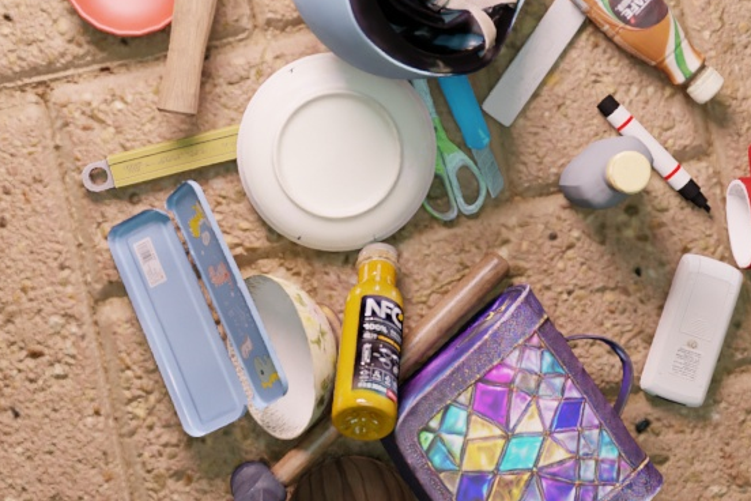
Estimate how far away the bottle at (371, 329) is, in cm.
107.7
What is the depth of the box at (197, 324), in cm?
110.5
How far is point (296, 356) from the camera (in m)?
1.075
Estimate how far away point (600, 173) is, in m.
1.071
